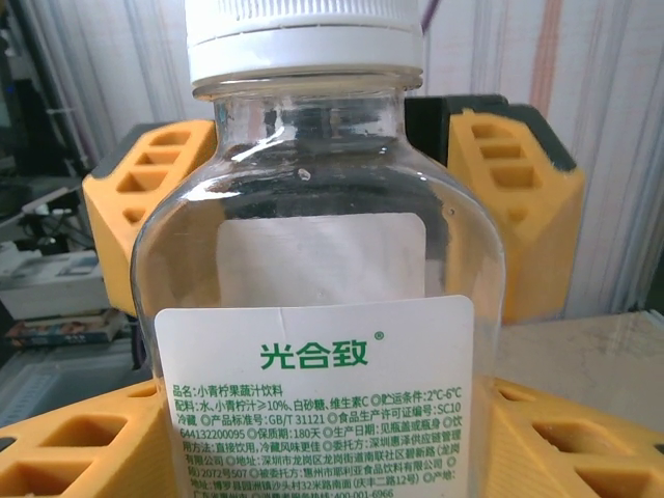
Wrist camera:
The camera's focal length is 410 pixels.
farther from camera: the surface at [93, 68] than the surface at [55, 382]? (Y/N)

N

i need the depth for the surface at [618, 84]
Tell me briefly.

0.674 meters or so.

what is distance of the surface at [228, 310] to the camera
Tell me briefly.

Estimated at 0.066 meters.

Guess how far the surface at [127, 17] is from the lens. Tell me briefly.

Approximately 0.603 meters.

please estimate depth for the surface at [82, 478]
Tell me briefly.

Around 0.056 meters.

